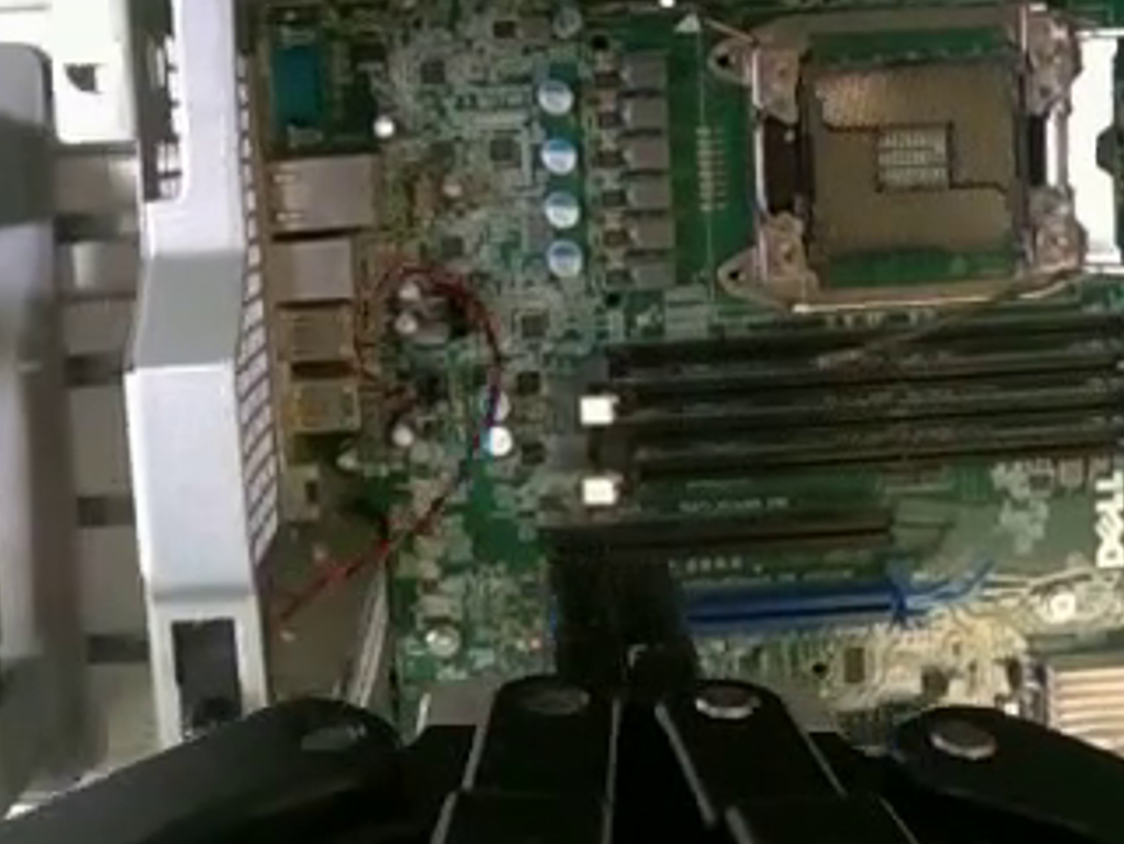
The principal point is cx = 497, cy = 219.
Query: Report x, y, z in m for the CPU socket, relative to the camera, with axes x right, y down, z forward.
Result: (0.106, -0.023, 0.356)
